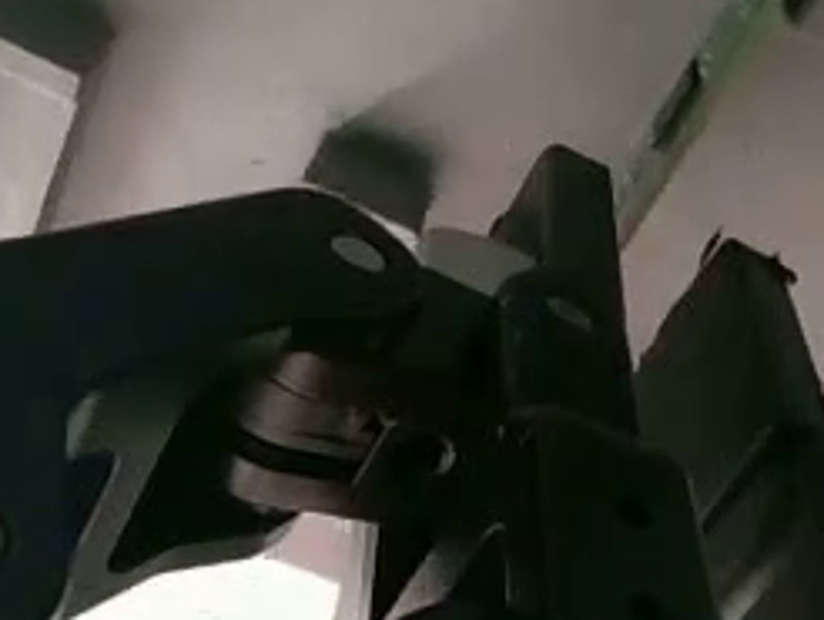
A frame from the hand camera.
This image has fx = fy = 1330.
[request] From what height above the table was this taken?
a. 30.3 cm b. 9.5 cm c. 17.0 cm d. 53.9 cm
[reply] c
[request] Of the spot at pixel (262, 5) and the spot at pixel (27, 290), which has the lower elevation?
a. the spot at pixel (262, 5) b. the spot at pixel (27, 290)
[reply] a
